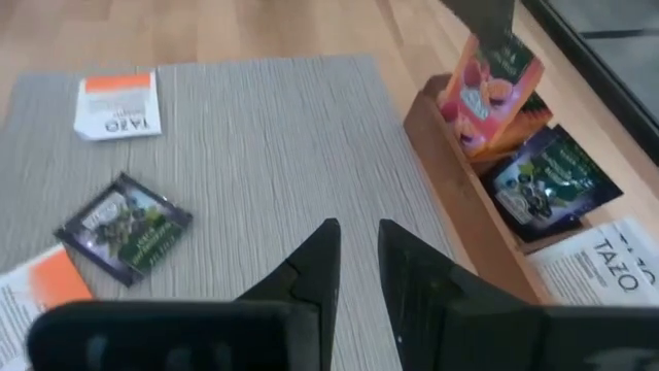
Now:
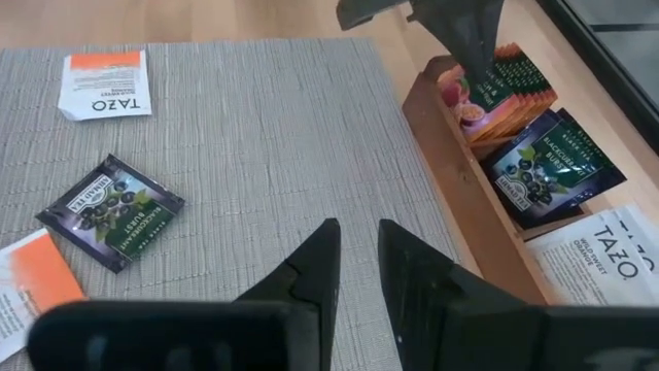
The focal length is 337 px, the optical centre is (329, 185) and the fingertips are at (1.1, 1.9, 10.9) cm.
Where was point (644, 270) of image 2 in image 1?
[644, 283]
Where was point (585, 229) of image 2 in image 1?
[585, 242]
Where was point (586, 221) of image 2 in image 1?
[585, 234]
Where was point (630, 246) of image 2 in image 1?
[630, 259]
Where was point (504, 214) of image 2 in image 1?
[504, 228]
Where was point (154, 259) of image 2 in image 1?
[164, 272]
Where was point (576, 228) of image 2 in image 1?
[576, 241]
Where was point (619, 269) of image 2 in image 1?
[619, 282]
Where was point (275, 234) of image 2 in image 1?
[280, 246]
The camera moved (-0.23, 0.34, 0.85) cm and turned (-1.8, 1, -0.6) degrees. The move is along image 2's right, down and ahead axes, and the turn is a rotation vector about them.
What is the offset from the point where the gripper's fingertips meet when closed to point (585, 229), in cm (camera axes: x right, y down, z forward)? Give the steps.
In image 1: (585, 242)
Lens distortion: small, but the point shifts too little to triangulate reliably
Depth by eye ~ 23.8 cm
Right of the camera ~ 18.3 cm
Down from the camera ~ 3.1 cm
From the fingertips = (right, down, depth) - fingertips = (18.3, 3.1, 23.8) - (1.1, 1.9, 10.9) = (17.2, 1.2, 12.9) cm
If I closed now, would that point be between the fingertips? no
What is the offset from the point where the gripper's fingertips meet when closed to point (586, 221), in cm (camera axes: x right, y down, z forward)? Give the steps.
In image 1: (585, 234)
Lens distortion: small, but the point shifts too little to triangulate reliably
Depth by eye ~ 23.9 cm
Right of the camera ~ 18.5 cm
Down from the camera ~ 2.5 cm
From the fingertips = (right, down, depth) - fingertips = (18.5, 2.5, 23.9) - (1.1, 1.9, 10.9) = (17.4, 0.6, 13.0) cm
If I closed now, would that point be between the fingertips? no
